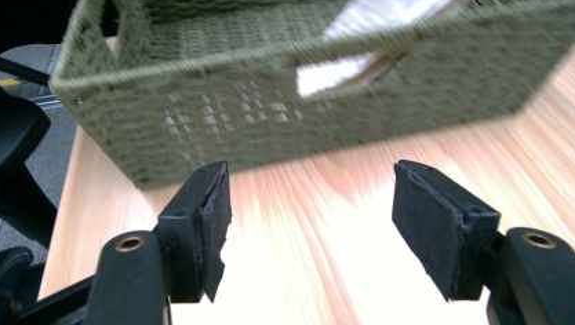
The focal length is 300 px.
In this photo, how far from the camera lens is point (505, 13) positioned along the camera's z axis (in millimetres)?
204

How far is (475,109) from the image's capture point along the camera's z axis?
0.28 m

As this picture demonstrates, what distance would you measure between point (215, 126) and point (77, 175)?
15.5 centimetres

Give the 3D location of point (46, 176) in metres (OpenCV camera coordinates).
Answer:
(-0.857, 0.051, 1.053)

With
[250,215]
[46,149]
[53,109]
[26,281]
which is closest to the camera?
[250,215]

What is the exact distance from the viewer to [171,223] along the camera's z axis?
0.07 metres

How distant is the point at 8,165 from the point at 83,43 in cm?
15.1

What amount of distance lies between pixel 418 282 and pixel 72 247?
0.27 m

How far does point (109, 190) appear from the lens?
267 millimetres

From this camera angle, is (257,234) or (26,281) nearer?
(257,234)

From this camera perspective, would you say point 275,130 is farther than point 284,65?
Yes

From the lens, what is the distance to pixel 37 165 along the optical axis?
1.08 metres

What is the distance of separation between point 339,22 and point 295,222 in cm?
27.0

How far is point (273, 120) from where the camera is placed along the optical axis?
235 mm

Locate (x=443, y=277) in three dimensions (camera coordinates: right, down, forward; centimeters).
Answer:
(4.1, 3.0, 7.8)

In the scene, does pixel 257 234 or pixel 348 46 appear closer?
pixel 348 46

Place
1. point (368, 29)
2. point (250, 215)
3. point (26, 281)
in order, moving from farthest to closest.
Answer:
point (26, 281), point (250, 215), point (368, 29)

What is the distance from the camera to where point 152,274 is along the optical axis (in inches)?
2.20

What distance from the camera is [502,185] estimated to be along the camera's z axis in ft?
0.85

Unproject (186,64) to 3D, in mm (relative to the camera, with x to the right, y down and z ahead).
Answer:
(-62, -60, 182)

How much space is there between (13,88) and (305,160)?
5.218 ft

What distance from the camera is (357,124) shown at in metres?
0.26

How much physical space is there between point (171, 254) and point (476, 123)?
320 millimetres
